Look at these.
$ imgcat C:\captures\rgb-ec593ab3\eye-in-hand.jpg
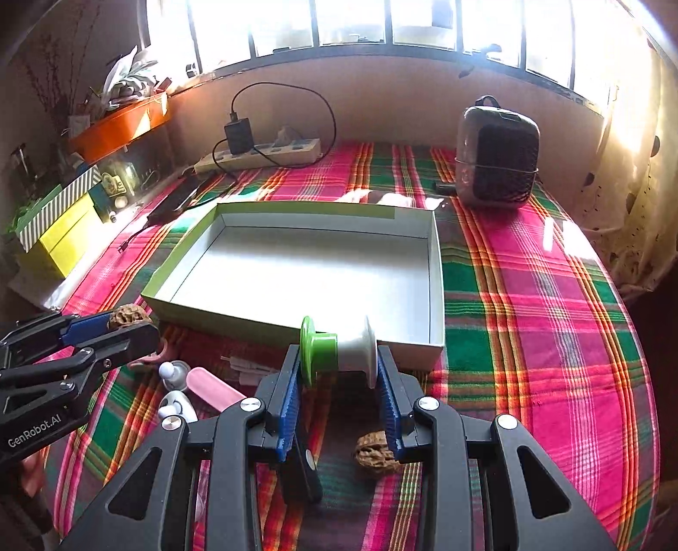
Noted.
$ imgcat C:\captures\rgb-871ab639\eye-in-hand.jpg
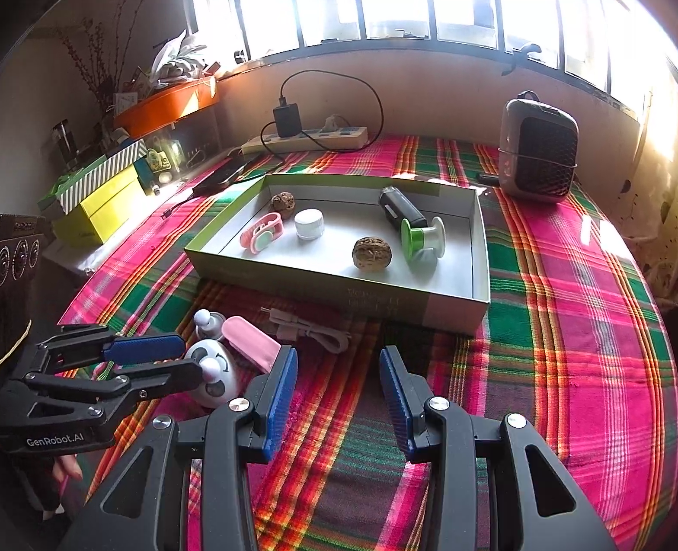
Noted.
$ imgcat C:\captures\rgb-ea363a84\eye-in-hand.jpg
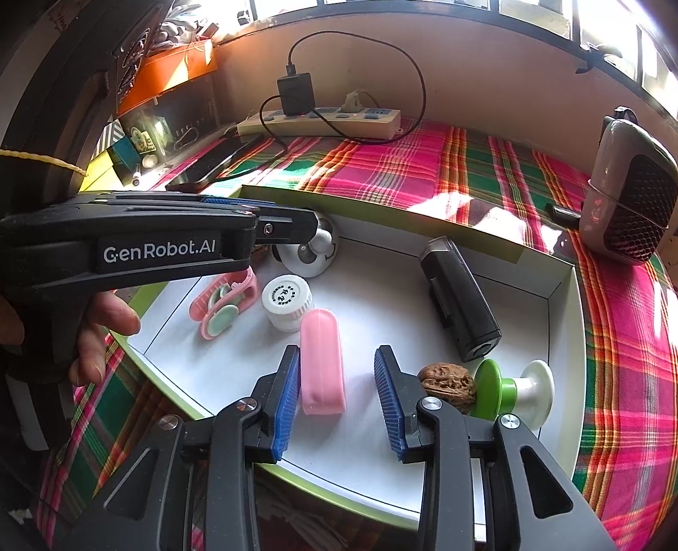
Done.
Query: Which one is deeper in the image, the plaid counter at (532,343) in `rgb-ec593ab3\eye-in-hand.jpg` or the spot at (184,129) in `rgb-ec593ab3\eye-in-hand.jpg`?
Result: the spot at (184,129) in `rgb-ec593ab3\eye-in-hand.jpg`
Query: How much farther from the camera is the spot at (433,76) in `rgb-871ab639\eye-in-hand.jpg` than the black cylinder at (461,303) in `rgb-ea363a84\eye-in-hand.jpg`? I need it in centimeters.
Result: 27 cm
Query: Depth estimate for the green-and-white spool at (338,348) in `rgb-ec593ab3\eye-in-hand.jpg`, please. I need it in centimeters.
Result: roughly 10 cm
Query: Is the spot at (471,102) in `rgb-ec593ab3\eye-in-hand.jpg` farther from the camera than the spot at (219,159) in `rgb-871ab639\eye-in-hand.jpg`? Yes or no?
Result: no
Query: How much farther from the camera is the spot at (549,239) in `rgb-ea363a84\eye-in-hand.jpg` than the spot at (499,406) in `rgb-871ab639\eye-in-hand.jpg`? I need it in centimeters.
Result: 5 cm
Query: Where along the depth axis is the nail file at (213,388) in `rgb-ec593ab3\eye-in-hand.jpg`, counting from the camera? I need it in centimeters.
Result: roughly 14 cm
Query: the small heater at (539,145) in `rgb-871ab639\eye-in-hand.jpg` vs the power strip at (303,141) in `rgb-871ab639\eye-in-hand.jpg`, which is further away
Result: the power strip
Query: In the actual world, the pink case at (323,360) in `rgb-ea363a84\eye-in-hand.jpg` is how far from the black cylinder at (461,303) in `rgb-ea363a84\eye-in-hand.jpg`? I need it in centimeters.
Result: roughly 7 cm
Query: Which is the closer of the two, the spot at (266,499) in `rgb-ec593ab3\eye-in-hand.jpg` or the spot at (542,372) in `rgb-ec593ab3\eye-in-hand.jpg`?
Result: the spot at (266,499) in `rgb-ec593ab3\eye-in-hand.jpg`
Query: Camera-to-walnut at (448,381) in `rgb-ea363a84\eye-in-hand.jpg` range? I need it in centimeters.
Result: roughly 10 cm
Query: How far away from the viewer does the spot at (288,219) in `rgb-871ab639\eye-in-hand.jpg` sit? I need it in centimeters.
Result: roughly 28 cm
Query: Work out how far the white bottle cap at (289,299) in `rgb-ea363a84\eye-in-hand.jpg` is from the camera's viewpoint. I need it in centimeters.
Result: roughly 14 cm
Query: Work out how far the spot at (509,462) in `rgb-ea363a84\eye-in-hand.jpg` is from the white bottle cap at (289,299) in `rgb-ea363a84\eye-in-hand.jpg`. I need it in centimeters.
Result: roughly 12 cm
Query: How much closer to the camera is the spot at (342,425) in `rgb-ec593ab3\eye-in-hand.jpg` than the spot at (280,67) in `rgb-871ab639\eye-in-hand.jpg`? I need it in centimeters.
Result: 31 cm
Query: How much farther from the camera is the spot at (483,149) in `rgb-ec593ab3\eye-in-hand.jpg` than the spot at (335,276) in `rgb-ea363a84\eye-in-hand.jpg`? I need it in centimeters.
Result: 8 cm
